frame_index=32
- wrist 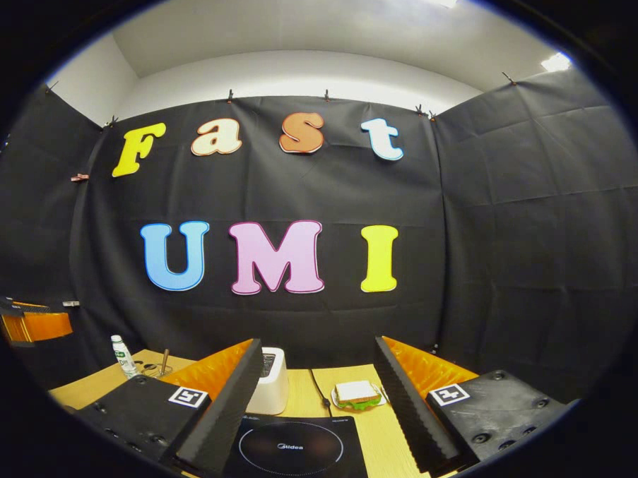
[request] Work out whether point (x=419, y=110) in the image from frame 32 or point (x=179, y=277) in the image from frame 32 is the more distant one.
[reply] Point (x=419, y=110) in the image from frame 32
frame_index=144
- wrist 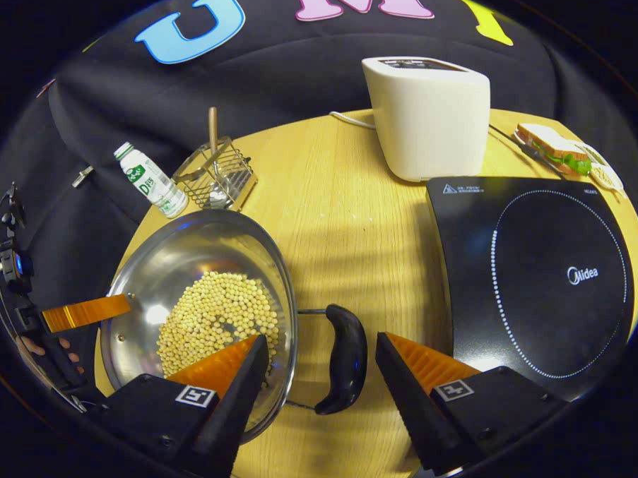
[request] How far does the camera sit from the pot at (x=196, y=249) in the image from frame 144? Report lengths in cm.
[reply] 25 cm
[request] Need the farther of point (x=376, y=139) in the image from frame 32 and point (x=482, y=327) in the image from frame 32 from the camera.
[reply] Point (x=376, y=139) in the image from frame 32
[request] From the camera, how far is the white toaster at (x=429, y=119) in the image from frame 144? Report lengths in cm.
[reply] 17 cm
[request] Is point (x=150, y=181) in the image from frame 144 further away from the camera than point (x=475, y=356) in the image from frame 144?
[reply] Yes
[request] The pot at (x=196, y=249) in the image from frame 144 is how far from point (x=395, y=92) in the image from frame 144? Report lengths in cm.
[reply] 29 cm
